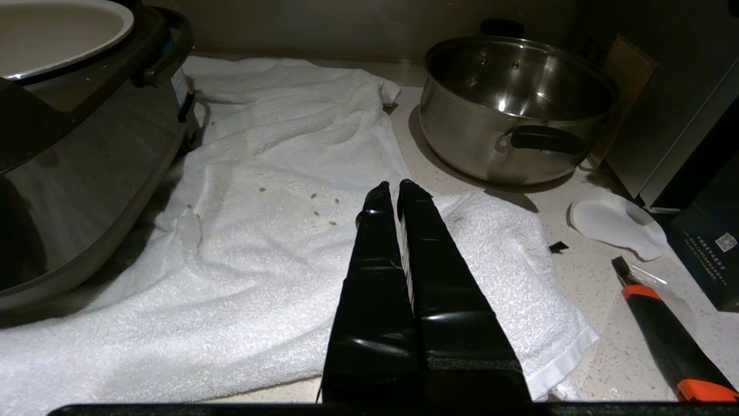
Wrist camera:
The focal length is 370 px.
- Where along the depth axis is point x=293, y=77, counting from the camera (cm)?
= 61.3
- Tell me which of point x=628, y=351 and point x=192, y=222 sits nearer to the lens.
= point x=628, y=351
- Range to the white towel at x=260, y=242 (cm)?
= 38.5
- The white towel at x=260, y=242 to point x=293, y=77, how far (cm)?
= 33.9
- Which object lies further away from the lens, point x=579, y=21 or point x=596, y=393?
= point x=579, y=21
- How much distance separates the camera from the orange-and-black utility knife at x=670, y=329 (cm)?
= 32.4
